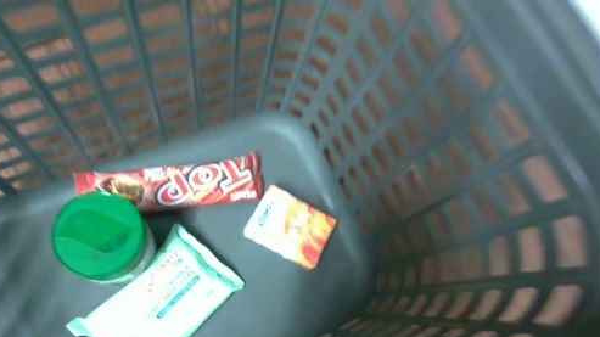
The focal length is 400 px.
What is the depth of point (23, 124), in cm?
28.5
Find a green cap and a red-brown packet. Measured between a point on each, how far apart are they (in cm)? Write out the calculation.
Green cap: at (100, 231), depth ~ 29.4 cm
Red-brown packet: at (167, 187), depth ~ 38.0 cm
Offset in the image plane ~ 5.0 cm
Depth offset = 38.0 - 29.4 = 8.6 cm
Distance = sqrt(offset in the image plane**2 + depth offset**2) = sqrt(5.0**2 + 8.6**2) = 9.9 cm
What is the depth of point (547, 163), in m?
0.197
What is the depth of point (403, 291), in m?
0.326
